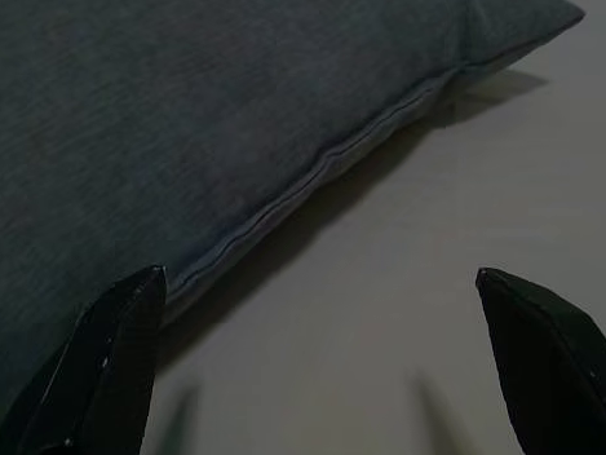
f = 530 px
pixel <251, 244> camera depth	17.9 centimetres
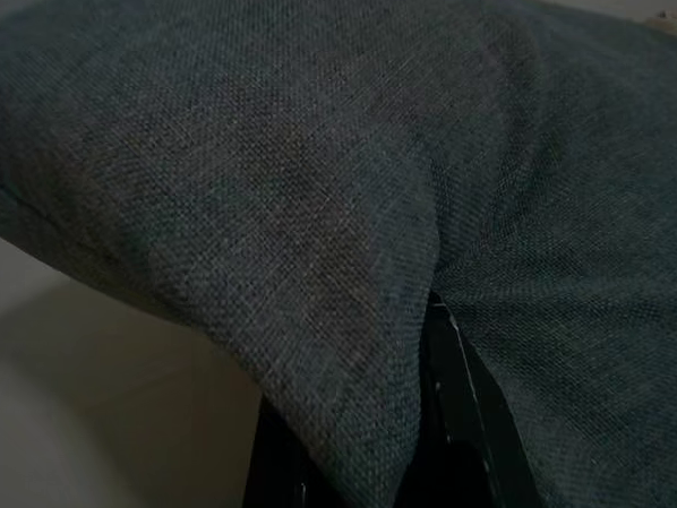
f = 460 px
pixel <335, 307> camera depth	6.5 centimetres
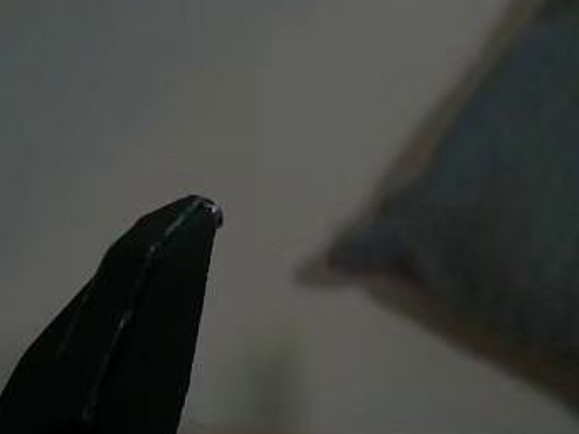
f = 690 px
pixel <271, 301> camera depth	35.2 centimetres
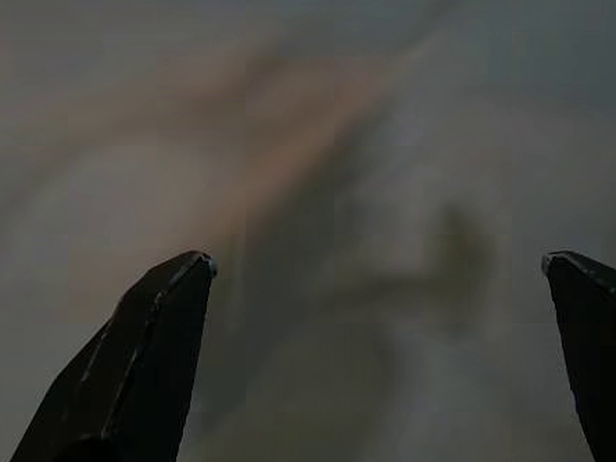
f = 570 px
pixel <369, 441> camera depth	14.9 centimetres
